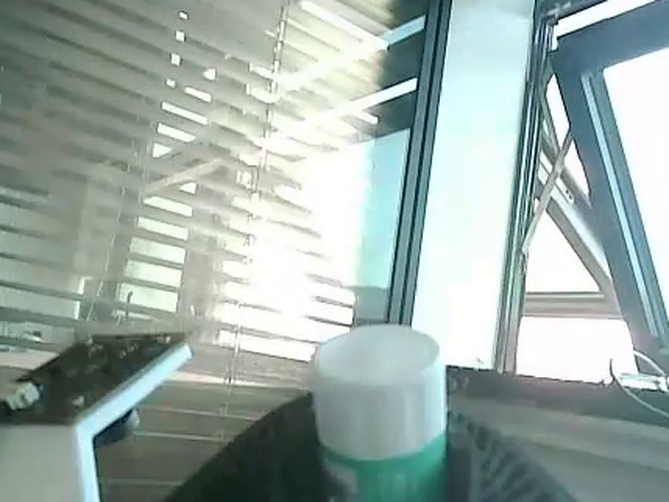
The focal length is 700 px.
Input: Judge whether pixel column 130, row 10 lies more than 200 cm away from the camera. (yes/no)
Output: No.
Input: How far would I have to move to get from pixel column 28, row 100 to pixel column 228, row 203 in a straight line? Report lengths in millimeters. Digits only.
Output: 199
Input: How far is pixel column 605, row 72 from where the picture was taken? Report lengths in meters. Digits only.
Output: 0.970
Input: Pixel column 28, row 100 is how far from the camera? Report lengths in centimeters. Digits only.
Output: 66.9
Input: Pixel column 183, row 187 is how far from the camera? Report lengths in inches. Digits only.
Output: 28.8
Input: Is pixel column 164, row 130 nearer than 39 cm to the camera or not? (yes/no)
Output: No.
